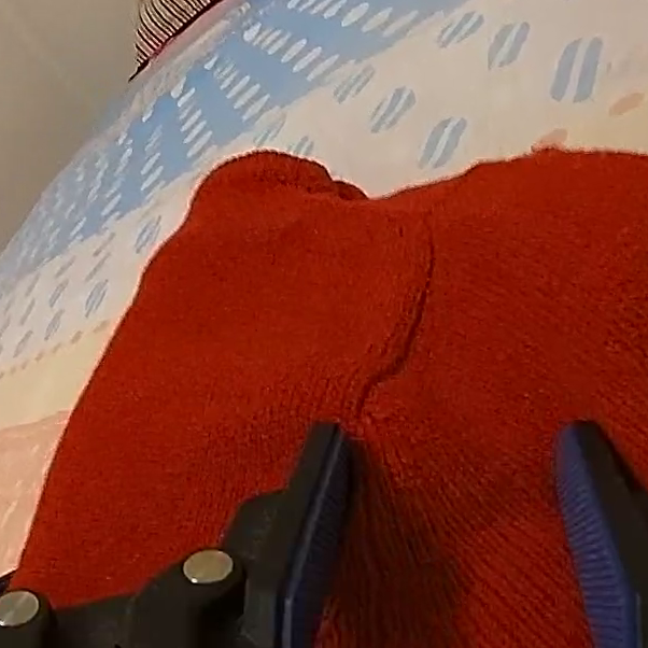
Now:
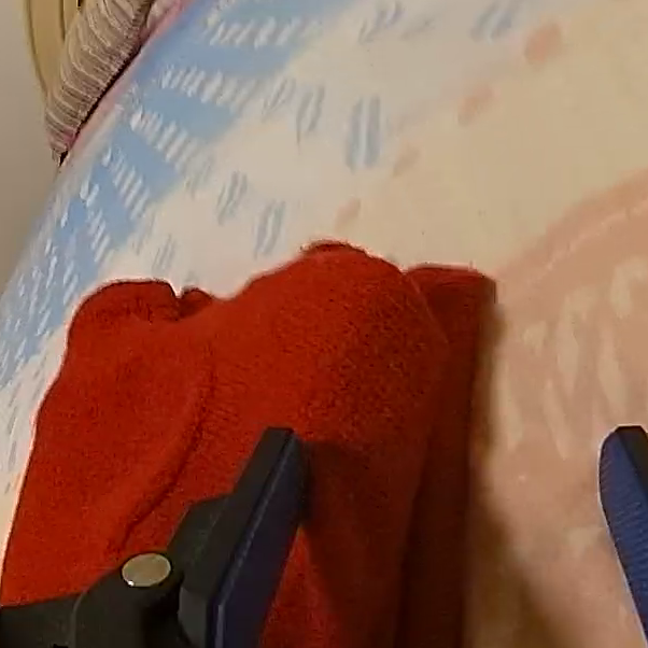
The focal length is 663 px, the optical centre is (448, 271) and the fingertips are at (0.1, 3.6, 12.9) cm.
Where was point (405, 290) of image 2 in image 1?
out of view
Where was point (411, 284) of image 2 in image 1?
out of view
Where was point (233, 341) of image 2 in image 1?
[455, 219]
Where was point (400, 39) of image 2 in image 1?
out of view
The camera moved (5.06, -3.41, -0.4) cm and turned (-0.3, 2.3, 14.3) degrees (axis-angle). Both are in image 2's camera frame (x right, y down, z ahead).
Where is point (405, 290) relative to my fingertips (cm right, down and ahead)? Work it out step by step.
Match in image 1: out of view, so can't triangulate
Estimated depth ~ 14.8 cm
Right of the camera = (x - centre x) * depth / focal length = (405 - 448) * 14.8 / 663 = -1.0 cm
Down from the camera = (y - centre y) * depth / focal length = (290 - 271) * 14.8 / 663 = 0.4 cm
From the fingertips = (right, down, depth) - fingertips = (-1.0, 0.4, 14.8) - (0.1, 3.6, 12.9) = (-1.1, -3.2, 1.9) cm
Would the fingertips close on that exact spot? no
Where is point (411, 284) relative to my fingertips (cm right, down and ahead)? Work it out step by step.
Match in image 1: out of view, so can't triangulate
Estimated depth ~ 15.1 cm
Right of the camera = (x - centre x) * depth / focal length = (411 - 448) * 15.1 / 663 = -0.8 cm
Down from the camera = (y - centre y) * depth / focal length = (284 - 271) * 15.1 / 663 = 0.3 cm
From the fingertips = (right, down, depth) - fingertips = (-0.8, 0.3, 15.1) - (0.1, 3.6, 12.9) = (-0.9, -3.3, 2.2) cm
Would the fingertips close on that exact spot? no
